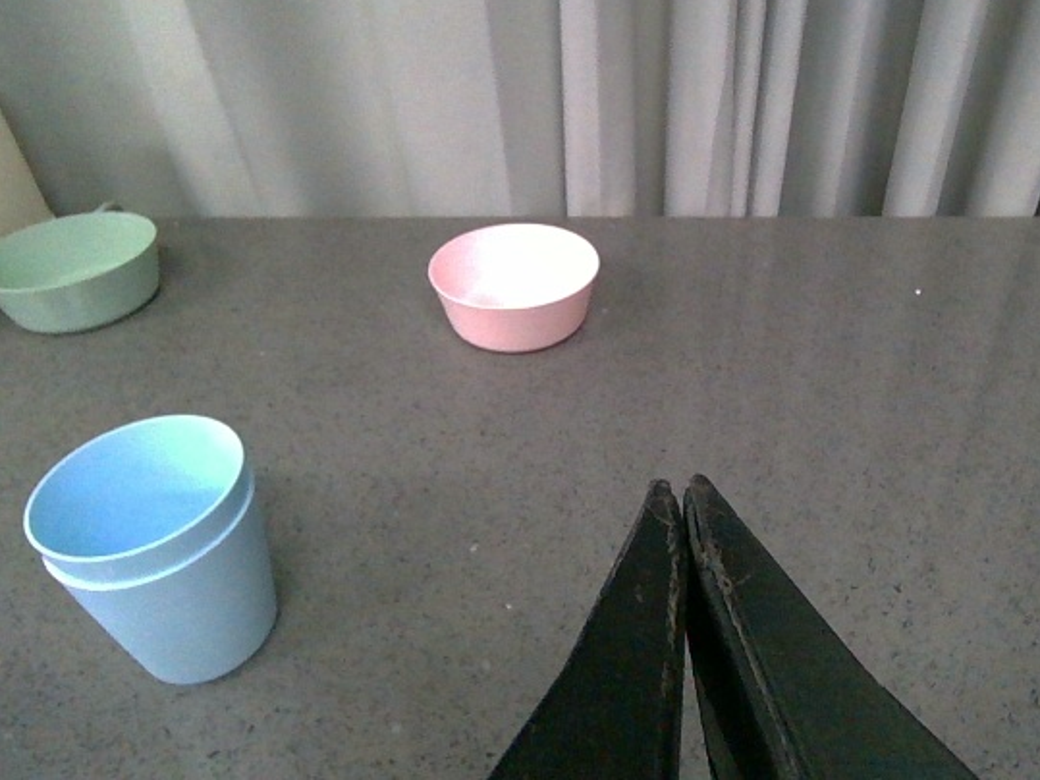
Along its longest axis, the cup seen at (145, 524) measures 11 centimeters.
